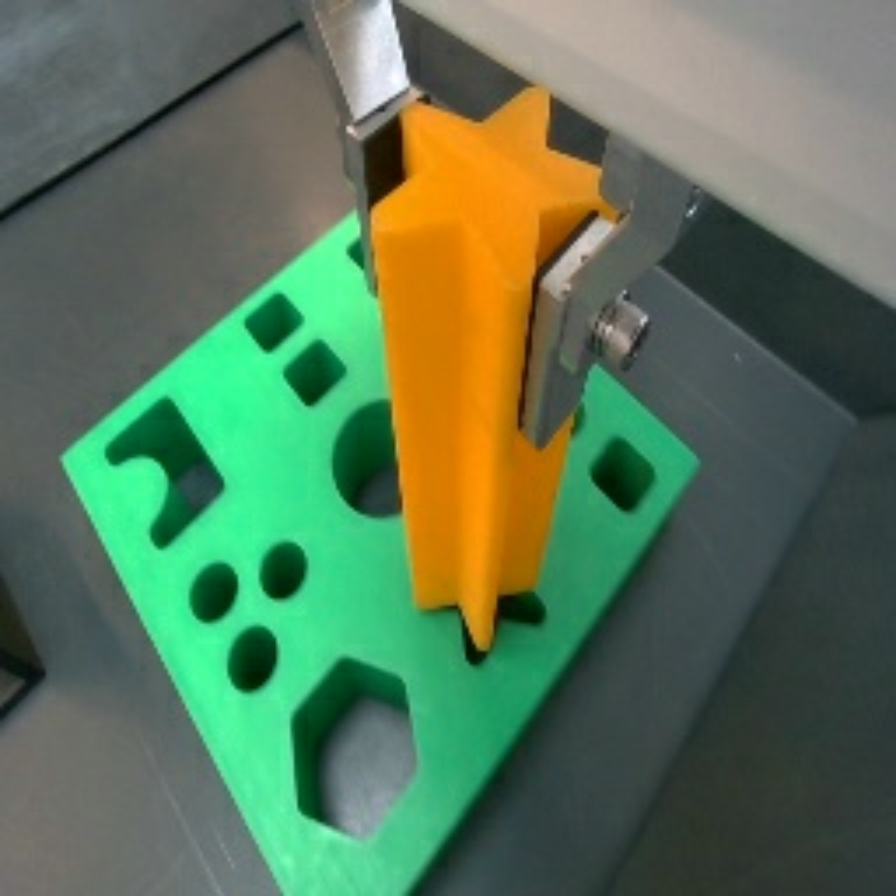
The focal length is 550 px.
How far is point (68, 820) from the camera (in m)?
0.256
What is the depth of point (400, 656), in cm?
23.4
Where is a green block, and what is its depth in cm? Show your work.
Position in the image: (257, 642)
Endpoints: (117, 409), (543, 699)
Apparent size = sqrt((543 - 117)^2 + (699 - 409)^2) = 515 px
Actual size: about 24.3 cm
Distance from the camera = focal length * actual size / apparent size = 550 * 24.3 / 515 = 26.0 cm
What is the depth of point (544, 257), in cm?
11.4
